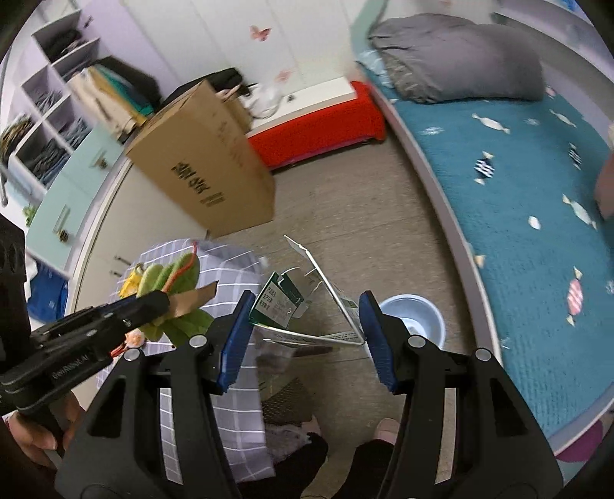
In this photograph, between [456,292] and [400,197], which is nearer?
[456,292]

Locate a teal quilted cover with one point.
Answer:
[518,173]

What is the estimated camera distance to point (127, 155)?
2.751 ft

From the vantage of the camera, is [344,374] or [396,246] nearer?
[344,374]

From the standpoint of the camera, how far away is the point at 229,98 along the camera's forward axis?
1110mm

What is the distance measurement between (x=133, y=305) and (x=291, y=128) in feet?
4.312

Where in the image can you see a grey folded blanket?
(460, 58)

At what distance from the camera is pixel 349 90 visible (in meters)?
1.146

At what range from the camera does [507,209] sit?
19.55 inches

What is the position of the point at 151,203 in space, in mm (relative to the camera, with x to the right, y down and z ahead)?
(-821, -171, 1027)

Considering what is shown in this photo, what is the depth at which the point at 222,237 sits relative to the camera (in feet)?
4.822

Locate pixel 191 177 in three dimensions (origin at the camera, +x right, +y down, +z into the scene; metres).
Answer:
(-0.583, -0.291, 1.049)

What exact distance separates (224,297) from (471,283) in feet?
1.971

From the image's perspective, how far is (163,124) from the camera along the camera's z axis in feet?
2.480

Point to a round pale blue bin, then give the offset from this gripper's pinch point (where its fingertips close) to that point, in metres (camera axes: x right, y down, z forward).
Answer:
(414, 319), offset (0.385, 0.266, 0.640)

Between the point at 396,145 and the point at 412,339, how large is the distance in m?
1.492

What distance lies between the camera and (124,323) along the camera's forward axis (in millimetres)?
102

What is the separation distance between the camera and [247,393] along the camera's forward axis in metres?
0.262

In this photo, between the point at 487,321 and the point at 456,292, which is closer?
the point at 487,321

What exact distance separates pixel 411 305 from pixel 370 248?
0.423m
